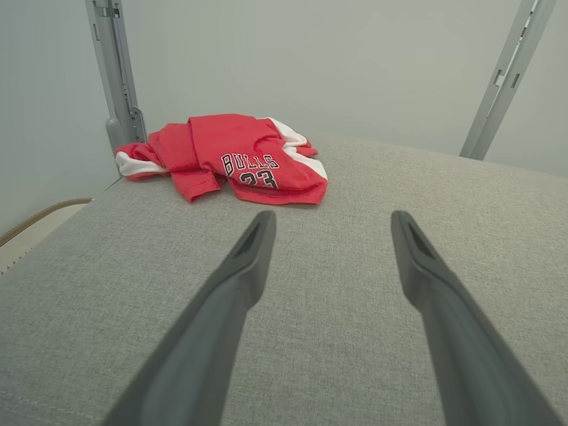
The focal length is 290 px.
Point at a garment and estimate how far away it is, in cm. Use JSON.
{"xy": [236, 148], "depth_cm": 32.4}
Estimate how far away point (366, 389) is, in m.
0.19
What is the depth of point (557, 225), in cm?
35.1
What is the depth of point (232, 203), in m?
0.31
